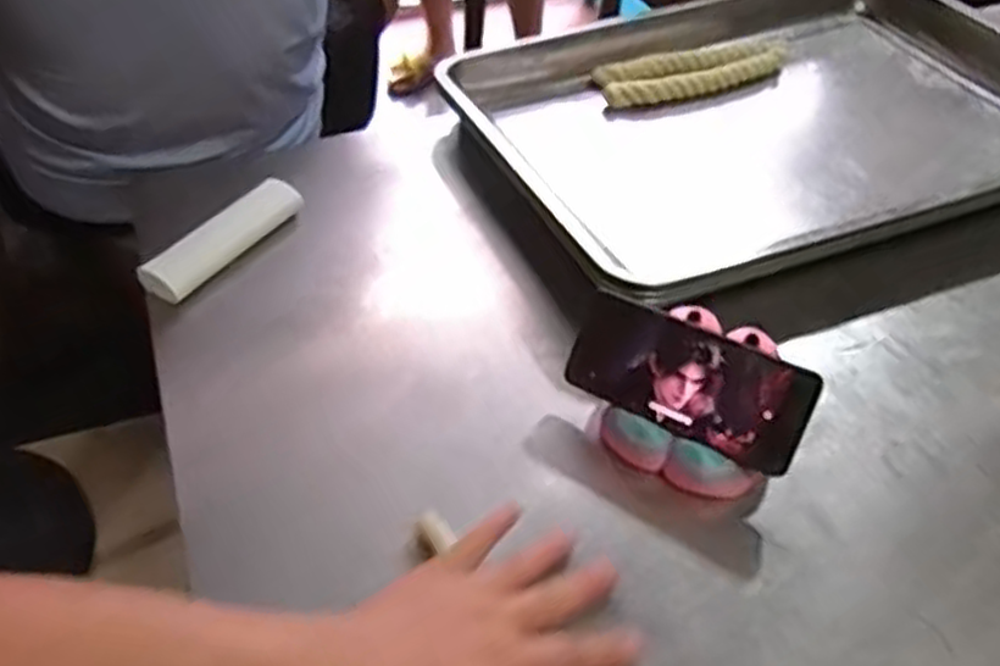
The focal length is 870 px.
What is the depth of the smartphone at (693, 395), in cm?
59.4
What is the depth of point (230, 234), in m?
0.758
